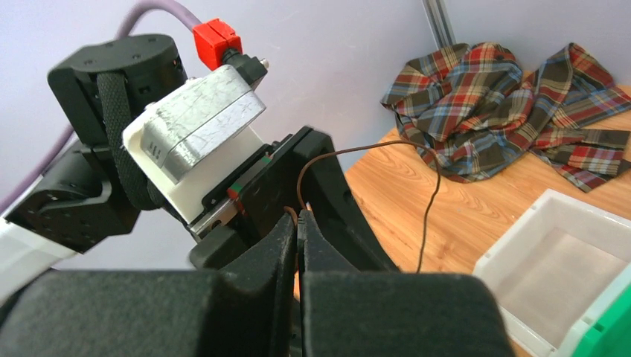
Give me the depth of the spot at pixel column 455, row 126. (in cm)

62.5 centimeters

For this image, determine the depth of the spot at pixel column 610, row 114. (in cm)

51.3 centimeters

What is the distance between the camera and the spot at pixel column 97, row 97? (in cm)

17.7 centimeters

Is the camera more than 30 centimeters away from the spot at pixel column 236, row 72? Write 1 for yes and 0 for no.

0

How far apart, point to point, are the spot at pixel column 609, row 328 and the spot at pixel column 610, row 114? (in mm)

378 millimeters

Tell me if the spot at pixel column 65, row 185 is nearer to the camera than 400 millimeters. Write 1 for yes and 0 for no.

1

